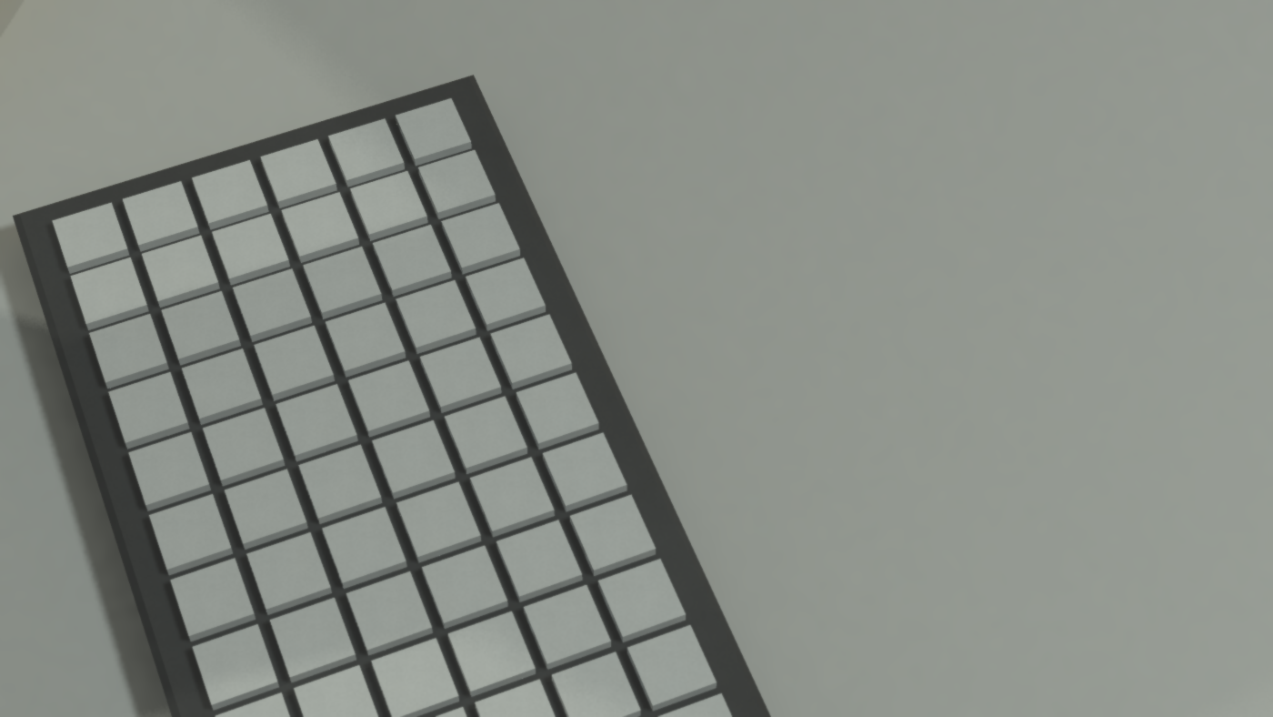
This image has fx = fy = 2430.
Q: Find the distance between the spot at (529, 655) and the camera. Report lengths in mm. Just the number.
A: 570
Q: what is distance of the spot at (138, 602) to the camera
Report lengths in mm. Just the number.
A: 582
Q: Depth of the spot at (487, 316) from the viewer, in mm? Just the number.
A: 622
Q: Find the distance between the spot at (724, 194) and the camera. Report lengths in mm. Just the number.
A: 664
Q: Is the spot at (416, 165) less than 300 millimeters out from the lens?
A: no
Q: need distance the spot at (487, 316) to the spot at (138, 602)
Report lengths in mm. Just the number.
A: 114
